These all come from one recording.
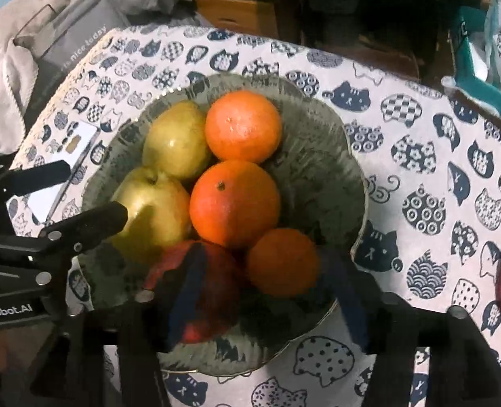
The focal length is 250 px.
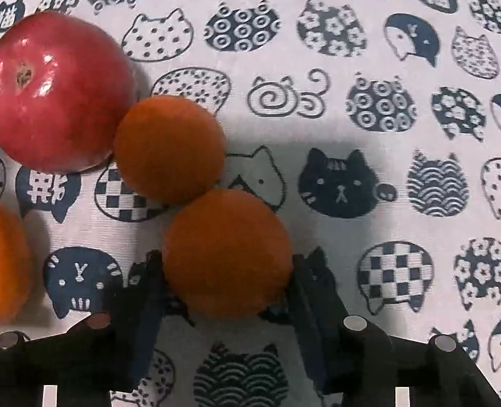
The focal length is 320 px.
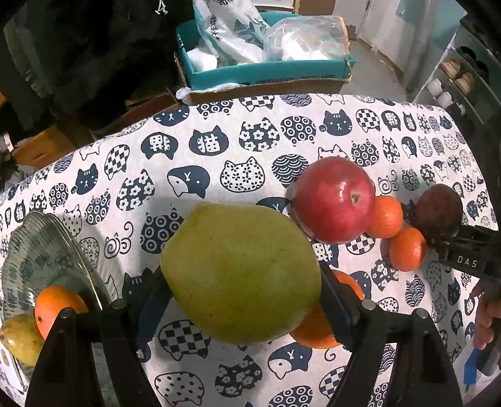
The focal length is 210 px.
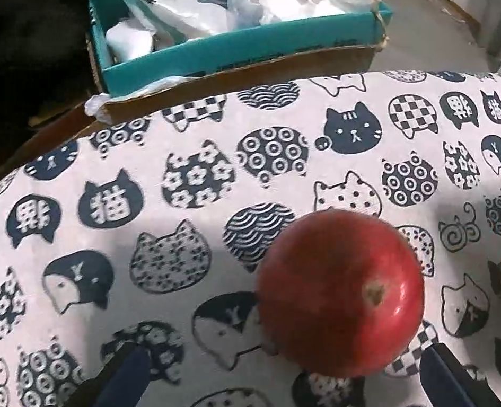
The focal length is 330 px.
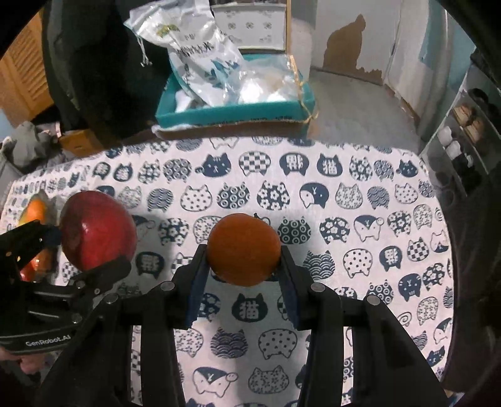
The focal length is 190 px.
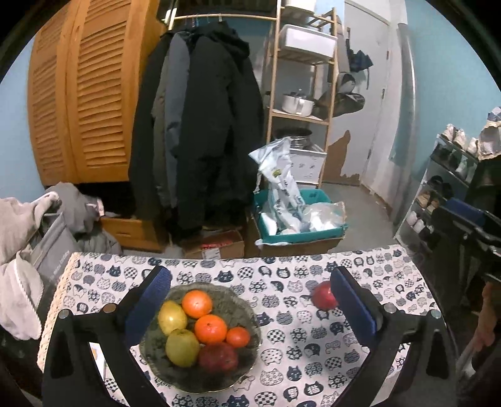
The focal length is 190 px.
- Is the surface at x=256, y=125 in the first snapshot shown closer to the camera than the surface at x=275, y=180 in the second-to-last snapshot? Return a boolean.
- True
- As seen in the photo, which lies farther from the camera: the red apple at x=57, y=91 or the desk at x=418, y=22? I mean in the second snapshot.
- The desk.
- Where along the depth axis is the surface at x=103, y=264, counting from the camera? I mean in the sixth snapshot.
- 407 mm.
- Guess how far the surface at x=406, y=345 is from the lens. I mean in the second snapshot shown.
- 74 mm.
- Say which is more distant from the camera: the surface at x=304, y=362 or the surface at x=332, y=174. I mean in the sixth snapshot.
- The surface at x=332, y=174.
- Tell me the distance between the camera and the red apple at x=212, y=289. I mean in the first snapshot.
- 132 mm.
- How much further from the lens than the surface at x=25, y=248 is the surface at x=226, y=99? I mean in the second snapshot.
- 37 mm.
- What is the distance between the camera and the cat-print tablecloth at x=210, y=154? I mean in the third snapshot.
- 191 mm.
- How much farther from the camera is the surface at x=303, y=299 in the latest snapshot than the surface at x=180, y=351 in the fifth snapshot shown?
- 262 mm.
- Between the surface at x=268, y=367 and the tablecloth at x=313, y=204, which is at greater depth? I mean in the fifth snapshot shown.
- The tablecloth at x=313, y=204.
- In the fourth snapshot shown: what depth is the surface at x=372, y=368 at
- 103 mm.
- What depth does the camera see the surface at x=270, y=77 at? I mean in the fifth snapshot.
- 350 mm.
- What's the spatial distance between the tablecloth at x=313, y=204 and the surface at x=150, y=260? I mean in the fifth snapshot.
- 211 mm.
